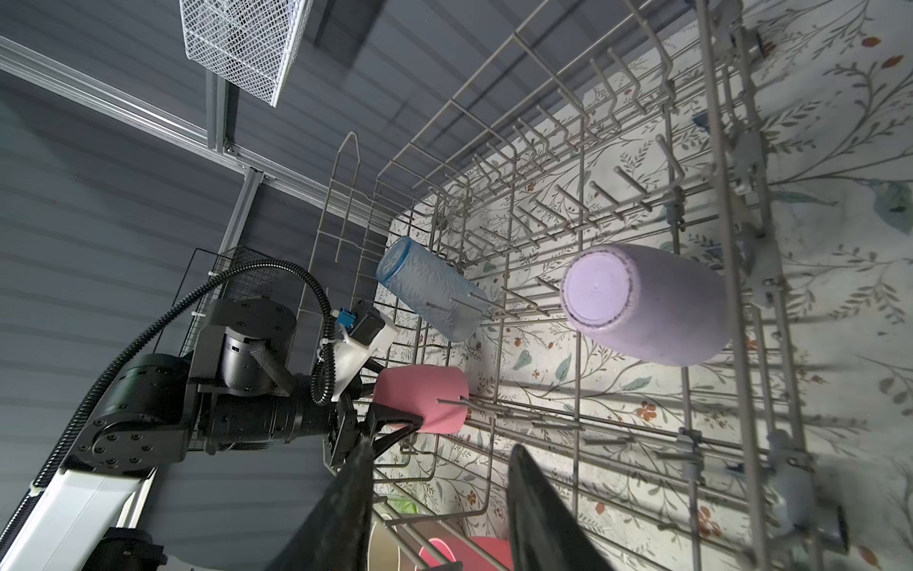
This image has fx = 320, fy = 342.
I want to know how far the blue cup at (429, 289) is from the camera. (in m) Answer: 0.395 metres
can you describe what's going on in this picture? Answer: a black and white robot arm is reaching over a wire dish rack with its gripper at a pink cup. a few other cups are lying in the rack, above a white surface with a leafy, floral pattern. there's grey ribbed wall behind the arm, and the camera's own dark gripper fingers poke in at the bottom.
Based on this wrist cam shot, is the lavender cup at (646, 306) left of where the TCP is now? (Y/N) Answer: N
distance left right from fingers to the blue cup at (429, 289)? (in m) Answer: 0.020 metres left
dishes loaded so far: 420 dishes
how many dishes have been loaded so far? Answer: 420 dishes have been loaded so far.
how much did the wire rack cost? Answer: there's no way to tell the rack's price from the photo.
